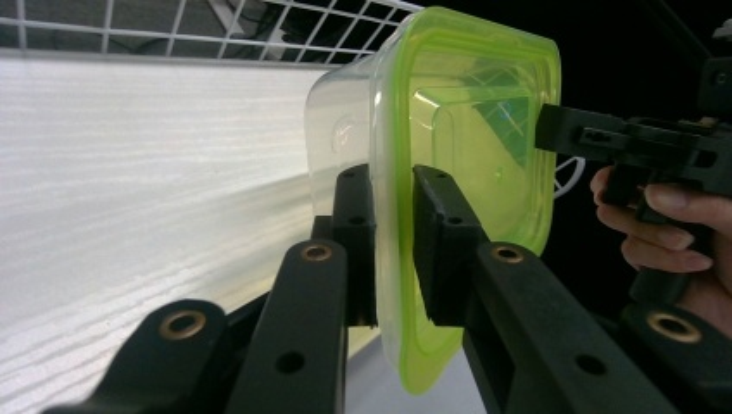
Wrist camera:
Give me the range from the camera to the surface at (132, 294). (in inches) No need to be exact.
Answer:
11 inches
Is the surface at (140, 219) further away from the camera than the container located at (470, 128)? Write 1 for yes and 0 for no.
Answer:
1
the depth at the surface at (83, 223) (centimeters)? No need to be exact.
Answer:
27 centimeters
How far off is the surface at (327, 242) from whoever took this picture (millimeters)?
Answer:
78 millimeters
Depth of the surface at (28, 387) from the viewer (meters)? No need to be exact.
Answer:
0.22 meters
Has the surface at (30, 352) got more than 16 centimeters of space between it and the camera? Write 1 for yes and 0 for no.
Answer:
1
